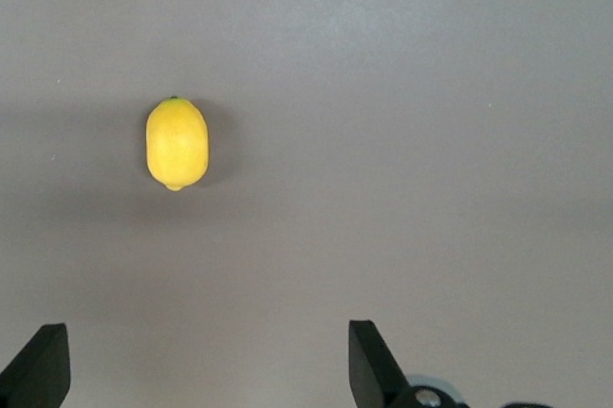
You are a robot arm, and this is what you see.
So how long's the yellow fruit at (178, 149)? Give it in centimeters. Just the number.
8.9
